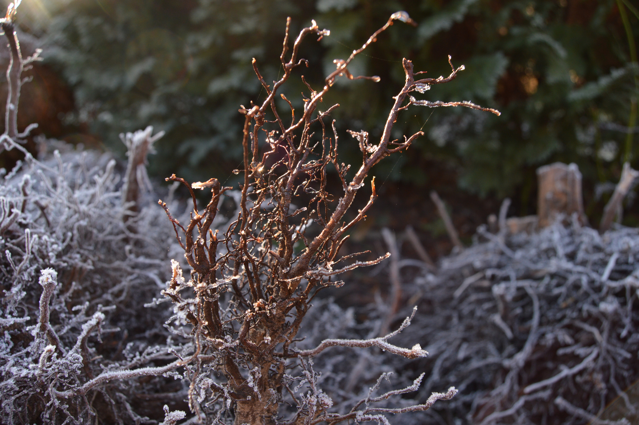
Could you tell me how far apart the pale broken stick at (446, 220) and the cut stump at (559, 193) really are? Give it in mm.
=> Somewhere around 186 millimetres.
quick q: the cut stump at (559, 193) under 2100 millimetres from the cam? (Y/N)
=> Y
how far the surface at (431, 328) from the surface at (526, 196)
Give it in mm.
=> Straight line: 399 millimetres.
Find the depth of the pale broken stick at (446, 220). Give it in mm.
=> It's about 932 millimetres away.
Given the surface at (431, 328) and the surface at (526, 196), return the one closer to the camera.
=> Looks like the surface at (431, 328).
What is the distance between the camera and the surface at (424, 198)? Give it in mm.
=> I'd estimate 1203 millimetres.
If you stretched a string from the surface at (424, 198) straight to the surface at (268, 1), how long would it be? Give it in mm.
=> Somewhere around 540 millimetres.
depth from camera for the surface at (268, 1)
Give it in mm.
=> I'd estimate 959 millimetres.
